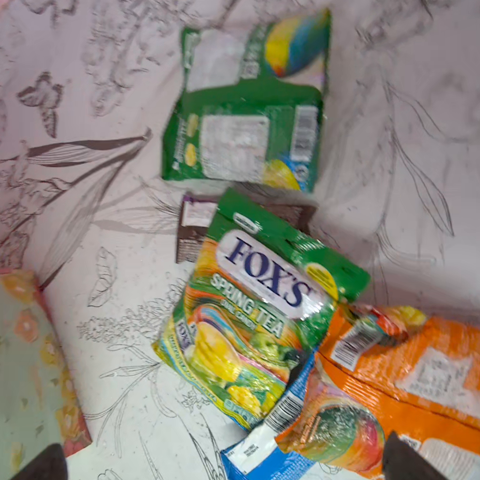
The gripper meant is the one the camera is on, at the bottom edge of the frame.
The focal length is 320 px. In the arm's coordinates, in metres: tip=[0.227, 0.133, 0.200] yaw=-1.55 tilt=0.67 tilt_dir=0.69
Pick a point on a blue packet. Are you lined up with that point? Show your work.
Blue packet: at (263, 477)
Spot straight below the gripper: (314, 360)
Gap right in the image ≈ -0.044 m
Gap up in the image ≈ -0.095 m
Image right, in the arm's axes = (cos(yaw), sin(yaw)) = (cos(-1.55), sin(-1.55)) = (0.021, -1.000)
Image up, in the arm's axes = (-sin(yaw), cos(yaw)) = (1.000, 0.021)
Move = gap right × image right + gap up × image up = -0.044 × (0.021, -1.000) + (-0.095) × (1.000, 0.021) = (-0.096, 0.042) m
Goal = tip + move = (0.227, 0.133) + (-0.096, 0.042) = (0.131, 0.175) m
Length of the move = √((-0.096)² + 0.042²) = 0.105 m
Lined up (within 0.02 m)? 0.105 ≥ 0.02, so no
